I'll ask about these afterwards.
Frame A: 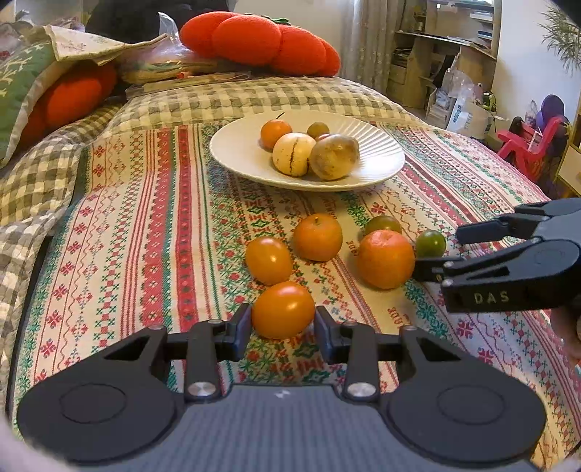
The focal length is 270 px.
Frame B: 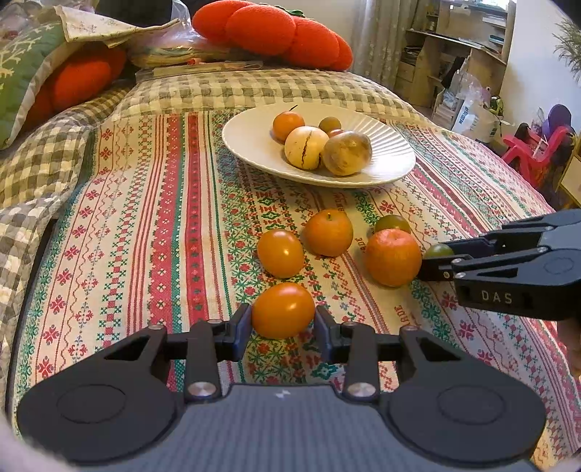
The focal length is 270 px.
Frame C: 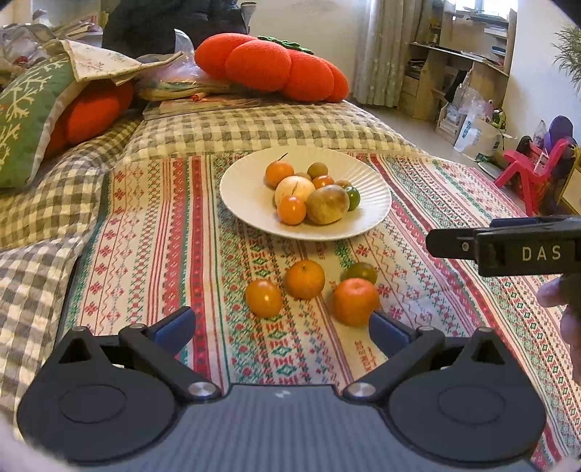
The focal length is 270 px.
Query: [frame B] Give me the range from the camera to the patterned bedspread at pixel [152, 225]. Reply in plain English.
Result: Close to 22.6 centimeters.
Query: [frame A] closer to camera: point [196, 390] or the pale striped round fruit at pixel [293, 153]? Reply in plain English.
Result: The closer one is point [196, 390].
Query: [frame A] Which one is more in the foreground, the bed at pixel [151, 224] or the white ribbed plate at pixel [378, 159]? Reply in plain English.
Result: The bed is nearer.
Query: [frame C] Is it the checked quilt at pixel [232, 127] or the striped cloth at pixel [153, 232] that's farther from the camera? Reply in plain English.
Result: the checked quilt
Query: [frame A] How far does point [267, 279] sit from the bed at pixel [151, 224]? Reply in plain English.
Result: They're about 13.8 centimeters apart.
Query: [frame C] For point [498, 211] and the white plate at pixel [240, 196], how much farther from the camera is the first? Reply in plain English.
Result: Roughly 7.1 centimeters.
